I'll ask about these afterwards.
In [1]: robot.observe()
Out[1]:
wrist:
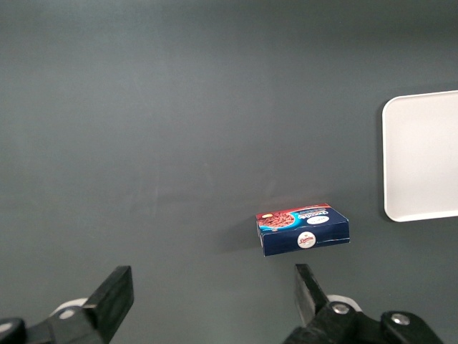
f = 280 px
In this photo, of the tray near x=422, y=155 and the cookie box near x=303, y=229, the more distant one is the tray.
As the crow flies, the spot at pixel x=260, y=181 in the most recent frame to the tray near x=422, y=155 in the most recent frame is 34.9 cm.
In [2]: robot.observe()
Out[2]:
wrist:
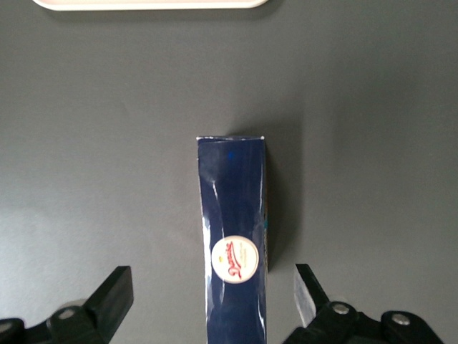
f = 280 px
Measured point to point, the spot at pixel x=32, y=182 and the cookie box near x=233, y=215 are 26.3 cm apart.
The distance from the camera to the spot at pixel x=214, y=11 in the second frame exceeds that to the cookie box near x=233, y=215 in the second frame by 10.3 cm.
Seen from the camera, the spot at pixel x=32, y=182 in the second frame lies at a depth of 30.2 cm.
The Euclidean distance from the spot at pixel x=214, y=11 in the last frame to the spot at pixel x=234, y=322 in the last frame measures 26.0 cm.
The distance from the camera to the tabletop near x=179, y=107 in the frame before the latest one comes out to 57.4 cm.
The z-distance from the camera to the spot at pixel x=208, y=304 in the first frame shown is 63.4 cm.
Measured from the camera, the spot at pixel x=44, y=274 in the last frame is 31.4 cm away.
